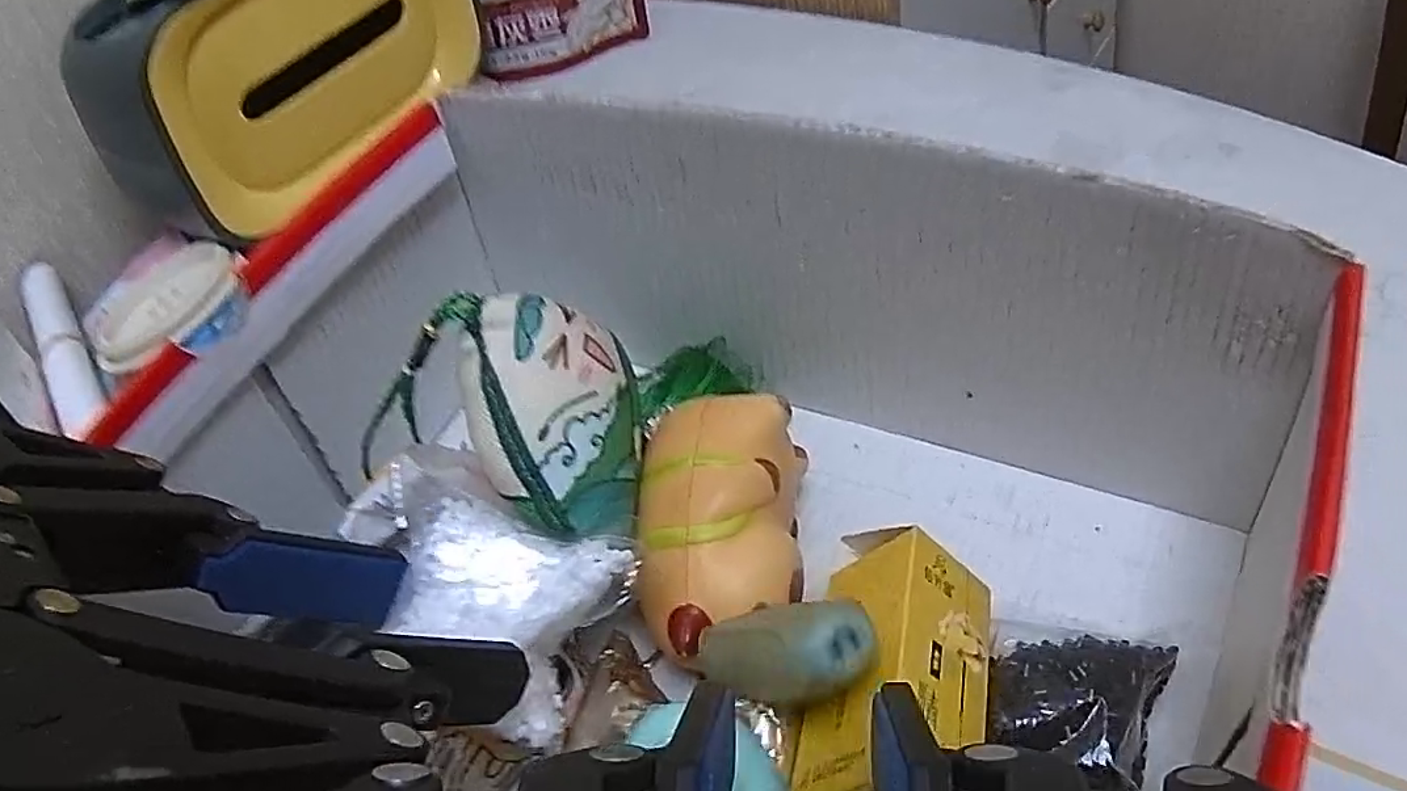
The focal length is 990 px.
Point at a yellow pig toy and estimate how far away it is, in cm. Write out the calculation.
Pixel: (721, 458)
Edge pixels: (638, 529), (796, 529)
Size in pixels = 796 − 638 = 158 px
True size ≈ 4.1 cm
Distance = focal length × true size / size in pixels = 990 × 4.1 / 158 = 25.7 cm
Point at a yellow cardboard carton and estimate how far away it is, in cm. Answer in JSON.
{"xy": [925, 601], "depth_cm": 21.7}
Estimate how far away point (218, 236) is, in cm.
38.0
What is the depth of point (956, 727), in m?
0.206
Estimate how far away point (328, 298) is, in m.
0.268
